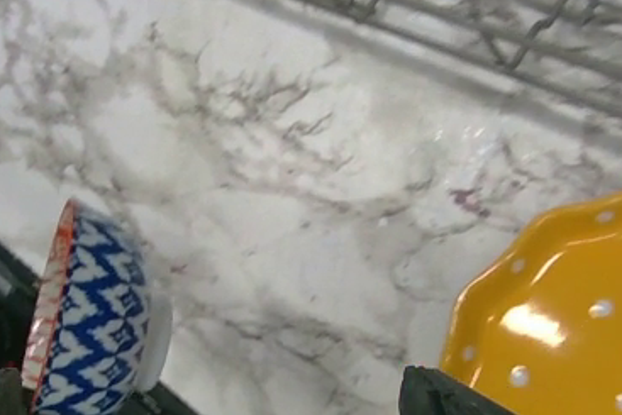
Give the lateral move that would center the gripper on the blue-white bowl located at (102, 327). Answer in a sentence.
Seen from the wrist camera, the blue-white bowl located at (102, 327) is offset from the fingertips by 1.9 in to the left.

Along the direction of approach, how far does the orange white-dotted plate located at (621, 327) lie ahead of the tips? Answer in a sentence.
In the gripper's forward direction, the gap from the tips to the orange white-dotted plate located at (621, 327) measures 3.7 in.

For alignment with the orange white-dotted plate located at (621, 327), what lateral step should the arm take? Answer in a sentence.
The lateral shift required before the jaws line up with the orange white-dotted plate located at (621, 327) is 6.8 in to the right.

How far ahead of your fingertips is the blue-white bowl located at (102, 327), counting only the way the gripper faces? Answer in a sentence.
The forward distance from the fingertips along the approach axis to the blue-white bowl located at (102, 327) is 3.2 in.

